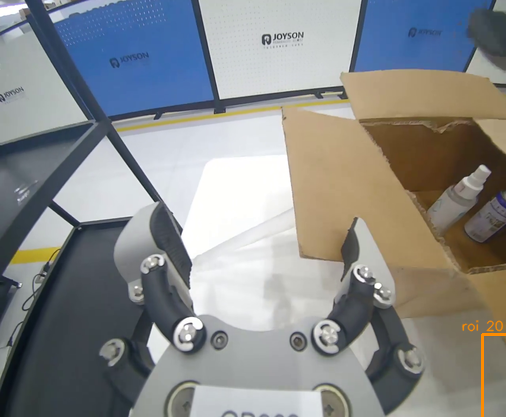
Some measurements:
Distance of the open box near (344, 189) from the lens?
16.9 cm
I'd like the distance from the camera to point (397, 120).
27.1 cm
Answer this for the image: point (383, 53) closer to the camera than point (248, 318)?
no
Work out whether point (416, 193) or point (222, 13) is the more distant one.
point (222, 13)
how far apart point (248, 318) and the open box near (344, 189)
21.8 cm
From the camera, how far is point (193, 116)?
211.3 cm
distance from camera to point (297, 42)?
172.2 cm
